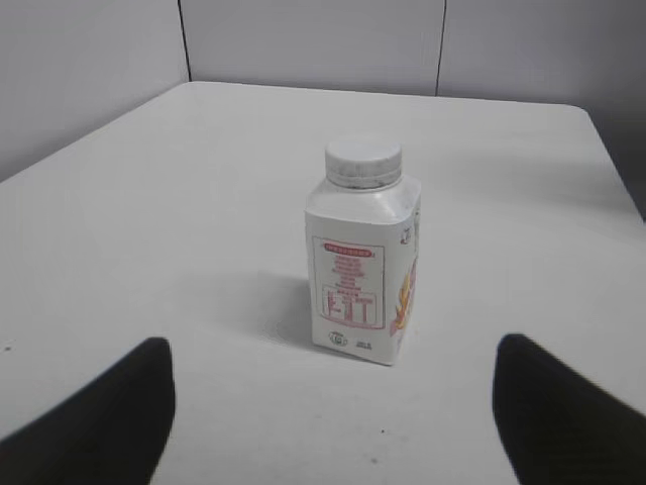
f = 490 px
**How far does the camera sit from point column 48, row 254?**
~15.9 inches

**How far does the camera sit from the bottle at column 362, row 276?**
~11.5 inches

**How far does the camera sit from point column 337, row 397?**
~11.5 inches

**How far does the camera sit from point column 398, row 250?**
~11.2 inches

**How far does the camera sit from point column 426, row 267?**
~15.7 inches

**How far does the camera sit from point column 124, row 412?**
~3.7 inches

